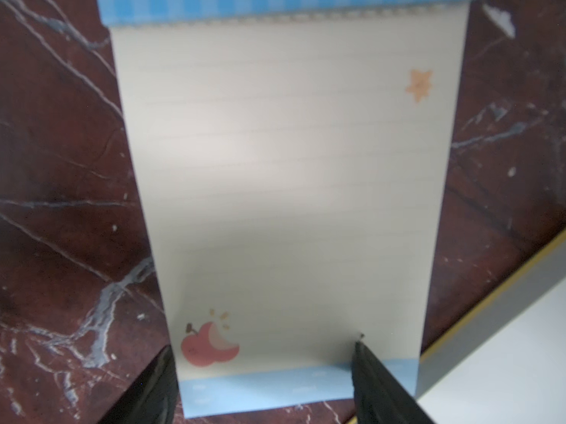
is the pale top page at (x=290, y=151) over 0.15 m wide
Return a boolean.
False
